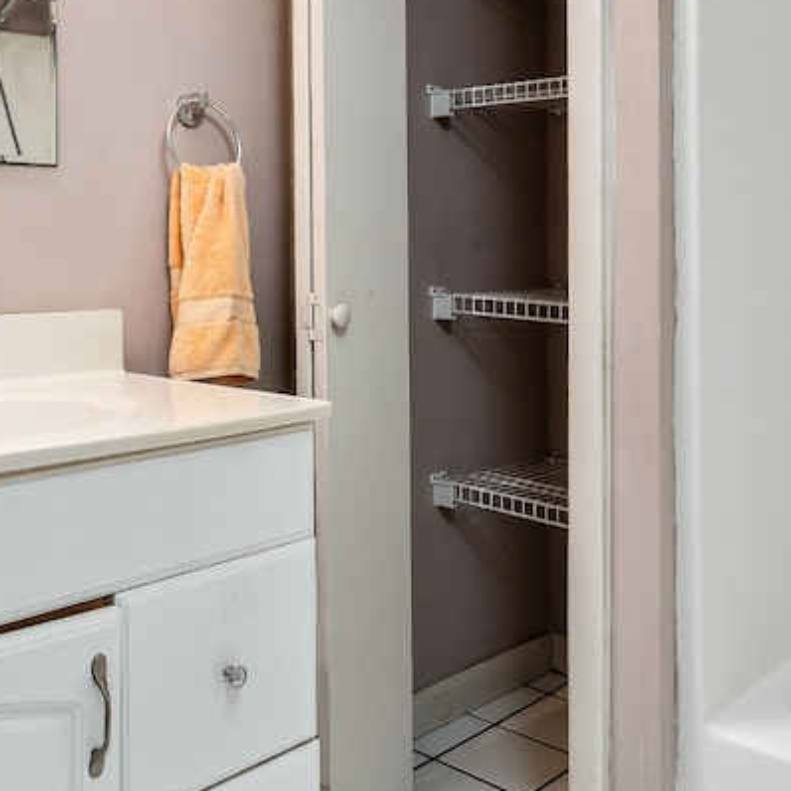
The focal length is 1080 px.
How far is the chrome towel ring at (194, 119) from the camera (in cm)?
190.9
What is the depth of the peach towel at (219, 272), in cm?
183.8
